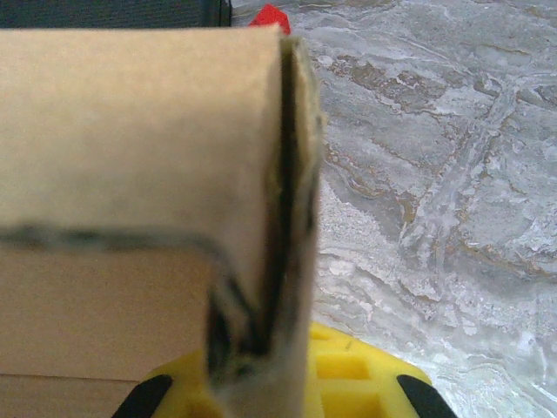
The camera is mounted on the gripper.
what depth is the spot at pixel column 443, row 27 at
(in cm) Roughly is fine. Say it as you would aloud.
Answer:
Thirty-six centimetres.
please estimate depth for the spot at pixel column 357, row 51
(in cm) Roughly is fine. Say it as you would aloud.
Answer:
Thirty-seven centimetres.
How far away does the spot at pixel column 521, row 42 sit from the point where this was shot? (in cm) Roughly is fine. Say it as you would aloud.
Answer:
Thirty-four centimetres.
what depth is the spot at pixel column 412, row 288 at
(in cm) Roughly is fine. Say it as you would aloud.
Answer:
Thirty-two centimetres.
The spot at pixel column 511, row 117 is how far from the camera? (in cm) Roughly is fine. Say it as you would aloud.
Answer:
Thirty-three centimetres.
